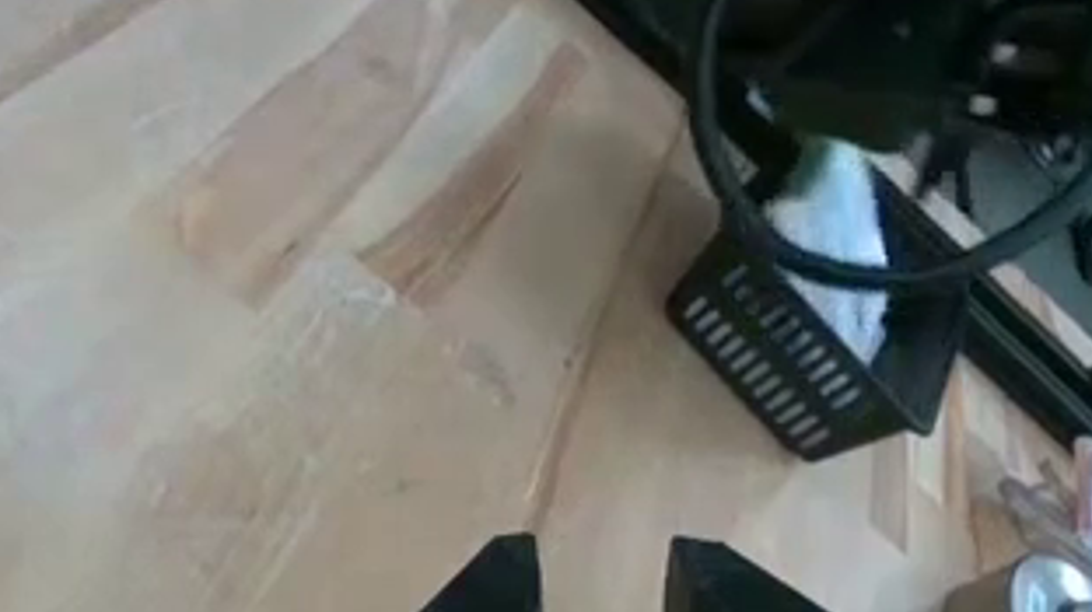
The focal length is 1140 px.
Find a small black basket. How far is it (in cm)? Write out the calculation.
Location: (838, 403)
Endpoints: (674, 324), (944, 387)
Size in pixels = sqrt((944 - 674)**2 + (387 - 324)**2) = 277 px
Physical size ~ 11.0 cm
Distance from the camera = focal length * physical size / size in pixels = 1140 * 11.0 / 277 = 45.3 cm
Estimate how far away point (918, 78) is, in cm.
31.7
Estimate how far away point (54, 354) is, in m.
0.27
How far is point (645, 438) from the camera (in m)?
0.40
